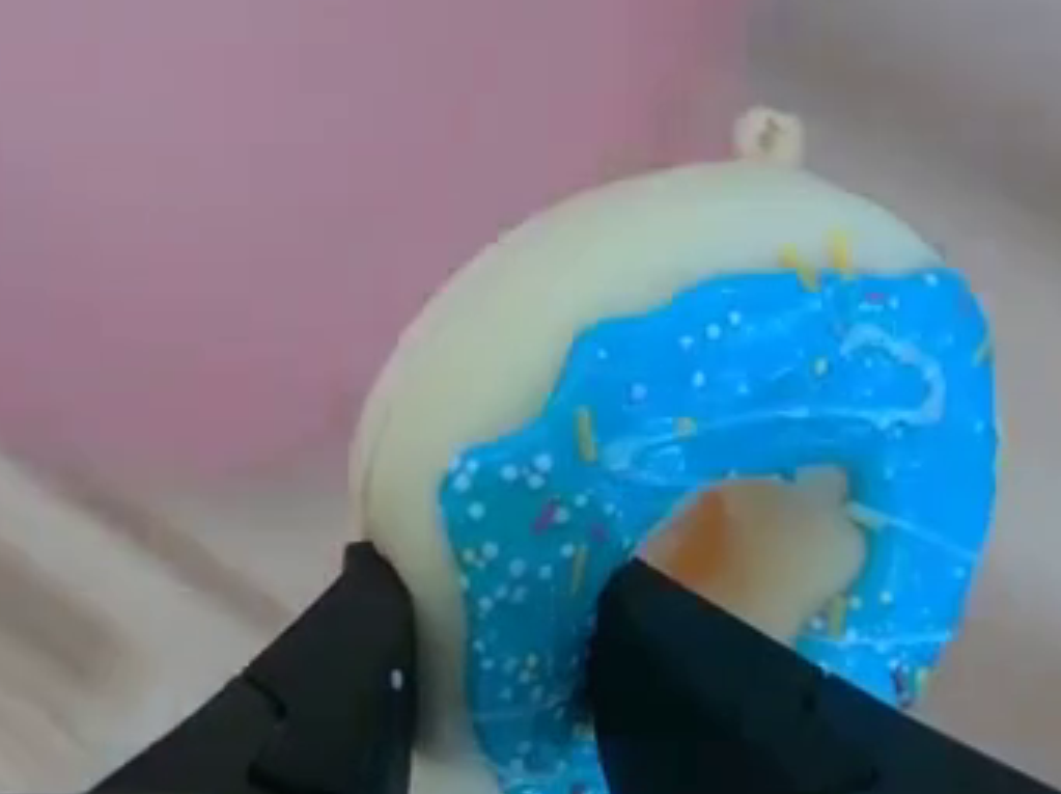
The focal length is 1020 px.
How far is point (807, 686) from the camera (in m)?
0.073
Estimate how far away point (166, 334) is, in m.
0.195
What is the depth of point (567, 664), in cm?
9.3
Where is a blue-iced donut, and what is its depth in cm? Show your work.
Location: (794, 362)
Edges: (426, 642), (975, 305)
Apparent span = √((975 - 426)² + (642 - 305)²) = 644 px
True span ≈ 6.1 cm
Distance = focal length × true span / apparent span = 1020 × 6.1 / 644 = 9.7 cm
